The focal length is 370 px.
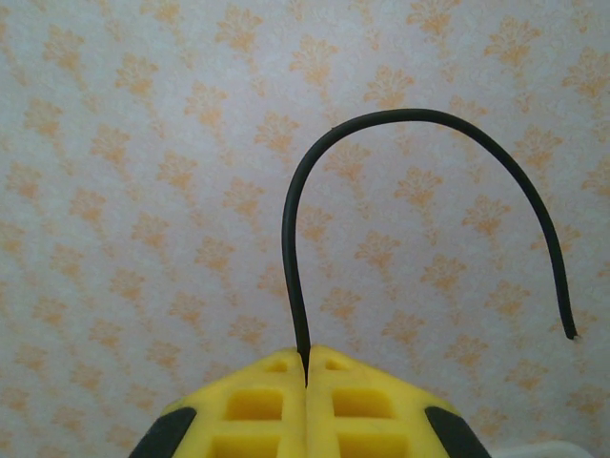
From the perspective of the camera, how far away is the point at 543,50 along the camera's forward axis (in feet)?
1.342

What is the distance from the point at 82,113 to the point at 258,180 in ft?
0.806

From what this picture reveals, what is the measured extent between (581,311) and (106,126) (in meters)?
0.669

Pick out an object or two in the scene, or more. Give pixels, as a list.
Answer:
- held black cable (381, 114)

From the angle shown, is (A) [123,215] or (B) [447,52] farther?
(A) [123,215]

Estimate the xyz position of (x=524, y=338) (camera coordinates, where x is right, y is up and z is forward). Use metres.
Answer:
(0.295, -0.153, 0.504)

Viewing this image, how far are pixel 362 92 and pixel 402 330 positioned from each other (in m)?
0.322

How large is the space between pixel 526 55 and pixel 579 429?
0.520 m

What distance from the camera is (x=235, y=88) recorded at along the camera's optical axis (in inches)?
17.88

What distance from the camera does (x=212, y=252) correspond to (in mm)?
515

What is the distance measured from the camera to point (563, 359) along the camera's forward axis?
0.506 meters

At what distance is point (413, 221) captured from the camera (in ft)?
1.565

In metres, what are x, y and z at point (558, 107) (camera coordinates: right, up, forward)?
(0.286, 0.136, 0.423)

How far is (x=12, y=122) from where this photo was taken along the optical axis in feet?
1.610

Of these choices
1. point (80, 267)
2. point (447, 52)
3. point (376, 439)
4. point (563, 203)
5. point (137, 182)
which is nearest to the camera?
point (376, 439)

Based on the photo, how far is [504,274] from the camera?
483 mm

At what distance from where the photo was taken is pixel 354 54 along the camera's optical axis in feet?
1.414

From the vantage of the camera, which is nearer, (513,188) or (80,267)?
(513,188)
